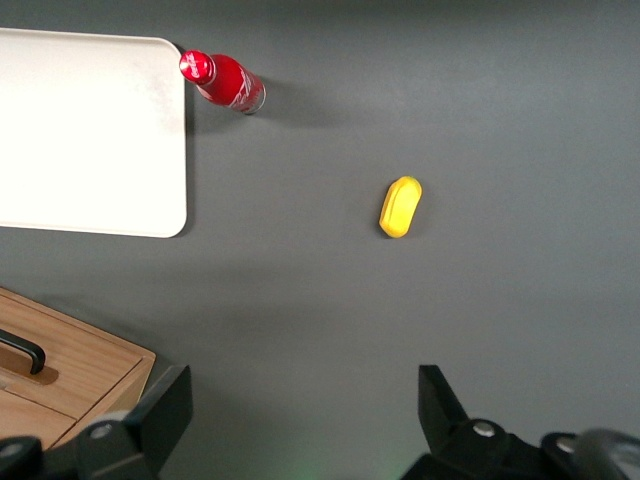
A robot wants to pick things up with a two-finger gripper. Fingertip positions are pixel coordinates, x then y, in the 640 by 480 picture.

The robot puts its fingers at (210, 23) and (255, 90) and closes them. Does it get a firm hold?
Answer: No

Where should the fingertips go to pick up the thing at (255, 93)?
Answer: [[172, 84], [238, 55]]

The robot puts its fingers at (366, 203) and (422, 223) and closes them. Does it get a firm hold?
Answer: Yes

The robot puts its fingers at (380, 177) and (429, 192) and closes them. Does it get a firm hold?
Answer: Yes

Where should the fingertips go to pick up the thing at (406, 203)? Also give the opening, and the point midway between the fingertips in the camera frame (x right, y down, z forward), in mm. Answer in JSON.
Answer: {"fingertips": [[377, 198], [416, 211]], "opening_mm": 57, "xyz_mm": [99, -48, 525]}

